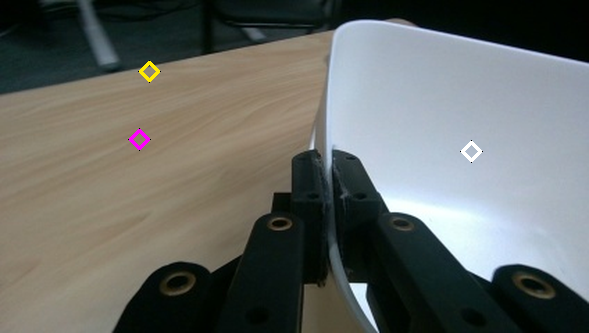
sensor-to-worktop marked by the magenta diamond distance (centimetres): 28.1
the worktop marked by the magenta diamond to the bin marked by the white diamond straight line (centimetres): 28.7
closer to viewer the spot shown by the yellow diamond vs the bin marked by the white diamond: bin marked by the white diamond
